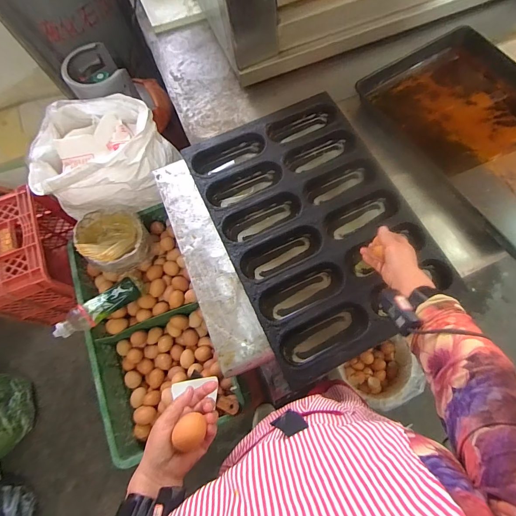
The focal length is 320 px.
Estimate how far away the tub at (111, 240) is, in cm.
90.8
